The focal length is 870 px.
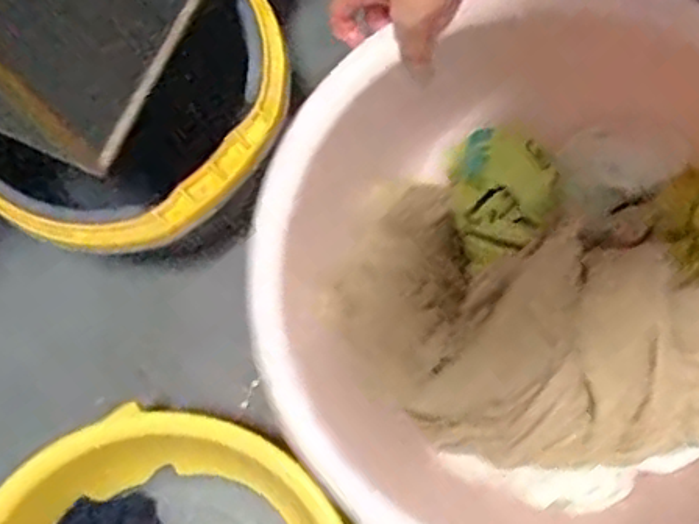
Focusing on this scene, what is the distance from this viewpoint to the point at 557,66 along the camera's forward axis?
0.621m

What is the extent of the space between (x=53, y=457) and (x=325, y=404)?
202 mm

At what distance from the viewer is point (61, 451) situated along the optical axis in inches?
25.25

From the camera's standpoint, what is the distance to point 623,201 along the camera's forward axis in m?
0.598

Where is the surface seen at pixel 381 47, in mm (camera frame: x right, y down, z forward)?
(21, -140, 571)

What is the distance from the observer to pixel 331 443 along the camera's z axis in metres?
0.627

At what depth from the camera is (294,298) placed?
641 millimetres

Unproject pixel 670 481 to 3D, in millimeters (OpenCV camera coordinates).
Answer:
(221, 151, 597)

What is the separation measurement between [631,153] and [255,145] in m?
0.263

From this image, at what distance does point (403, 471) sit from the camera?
62.1 centimetres

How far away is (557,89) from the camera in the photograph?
0.620 metres

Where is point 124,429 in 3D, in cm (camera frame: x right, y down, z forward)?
(-16.5, 12.3, 64.6)

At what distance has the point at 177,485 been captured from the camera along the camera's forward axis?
71.8cm

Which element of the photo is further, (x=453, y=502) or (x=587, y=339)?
(x=453, y=502)

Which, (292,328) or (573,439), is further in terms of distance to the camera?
(292,328)

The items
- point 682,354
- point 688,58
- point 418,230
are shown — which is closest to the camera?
point 682,354

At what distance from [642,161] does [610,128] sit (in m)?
0.032

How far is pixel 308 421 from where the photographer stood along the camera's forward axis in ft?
2.067

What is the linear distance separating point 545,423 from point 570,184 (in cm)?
17.5

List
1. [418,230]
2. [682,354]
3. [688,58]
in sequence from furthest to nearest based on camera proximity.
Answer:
1. [418,230]
2. [688,58]
3. [682,354]

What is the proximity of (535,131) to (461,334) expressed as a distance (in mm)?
171

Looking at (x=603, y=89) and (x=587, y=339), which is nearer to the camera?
(x=587, y=339)

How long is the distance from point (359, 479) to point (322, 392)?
6.7 cm
